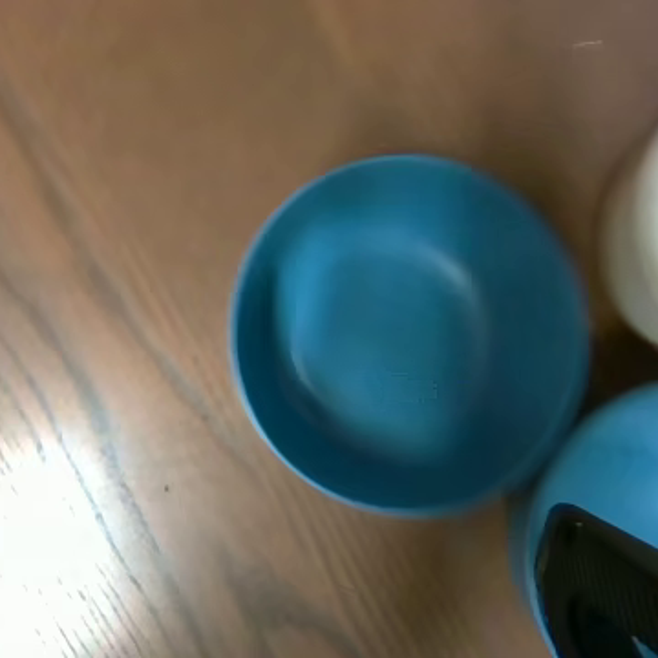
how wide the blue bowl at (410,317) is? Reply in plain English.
16.8 cm
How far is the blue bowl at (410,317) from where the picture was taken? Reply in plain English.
33.4 cm from the camera.
